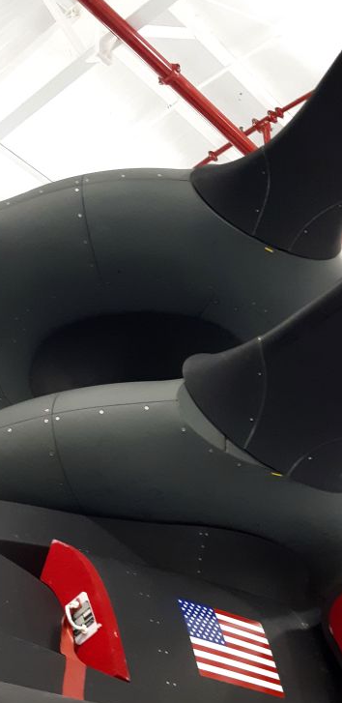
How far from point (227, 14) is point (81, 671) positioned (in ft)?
25.1

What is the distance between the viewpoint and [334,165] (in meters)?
2.55

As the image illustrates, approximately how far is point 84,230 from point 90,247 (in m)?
0.05

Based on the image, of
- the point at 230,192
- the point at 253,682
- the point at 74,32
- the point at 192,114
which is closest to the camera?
the point at 253,682

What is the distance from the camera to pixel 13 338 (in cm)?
291

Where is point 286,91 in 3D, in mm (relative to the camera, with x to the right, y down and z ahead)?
(1144, -2577, 9304)

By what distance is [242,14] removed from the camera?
8496 mm

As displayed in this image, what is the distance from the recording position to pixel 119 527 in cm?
249

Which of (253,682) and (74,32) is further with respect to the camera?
(74,32)

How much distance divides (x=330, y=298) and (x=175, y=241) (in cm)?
69

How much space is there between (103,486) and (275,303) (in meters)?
0.82

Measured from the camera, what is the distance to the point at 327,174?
257 centimetres

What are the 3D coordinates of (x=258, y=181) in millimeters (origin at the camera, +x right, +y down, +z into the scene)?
(250, -487, 2670)

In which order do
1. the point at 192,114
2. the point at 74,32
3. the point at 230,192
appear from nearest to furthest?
the point at 230,192, the point at 74,32, the point at 192,114

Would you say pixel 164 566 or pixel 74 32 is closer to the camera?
pixel 164 566

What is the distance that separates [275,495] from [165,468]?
32cm

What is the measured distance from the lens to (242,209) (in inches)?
107

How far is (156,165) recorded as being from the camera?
1051 centimetres

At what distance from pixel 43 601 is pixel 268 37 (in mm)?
7545

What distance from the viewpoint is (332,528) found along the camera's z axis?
104 inches

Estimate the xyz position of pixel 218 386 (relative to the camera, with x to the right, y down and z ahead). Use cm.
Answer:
(12, 9, 238)

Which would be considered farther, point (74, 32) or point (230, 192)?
point (74, 32)

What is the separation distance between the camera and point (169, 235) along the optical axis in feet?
8.98
